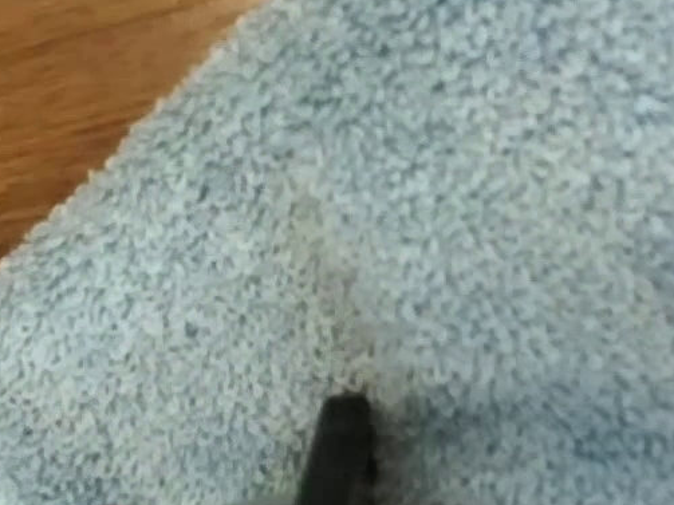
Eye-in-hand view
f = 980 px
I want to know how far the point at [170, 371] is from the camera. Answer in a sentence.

Looking through the camera, the point at [170, 371] is about 6.8 inches away.

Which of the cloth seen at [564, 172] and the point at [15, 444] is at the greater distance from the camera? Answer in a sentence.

In terms of distance to the camera, between the cloth seen at [564, 172] and the point at [15, 444] the larger belongs to the point at [15, 444].

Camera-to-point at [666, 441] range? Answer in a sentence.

Along the camera's viewing axis, the point at [666, 441] is 5.4 inches out.

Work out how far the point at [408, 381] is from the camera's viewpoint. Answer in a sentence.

The camera sees the point at [408, 381] at a depth of 6.1 inches.

